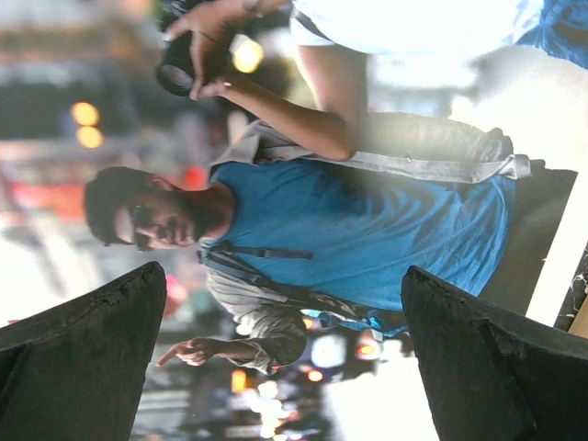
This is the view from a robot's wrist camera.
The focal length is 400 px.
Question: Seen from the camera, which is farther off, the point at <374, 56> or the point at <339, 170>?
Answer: The point at <339, 170>

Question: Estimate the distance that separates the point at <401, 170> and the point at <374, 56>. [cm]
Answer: 4.7 cm

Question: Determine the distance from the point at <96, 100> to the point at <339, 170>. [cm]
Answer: 9.6 cm

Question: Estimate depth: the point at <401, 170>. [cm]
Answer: 16.6 cm

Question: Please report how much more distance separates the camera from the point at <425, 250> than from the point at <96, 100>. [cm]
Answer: 4.4 cm

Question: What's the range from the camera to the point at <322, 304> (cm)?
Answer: 20.1 cm

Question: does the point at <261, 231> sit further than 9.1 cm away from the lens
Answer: Yes

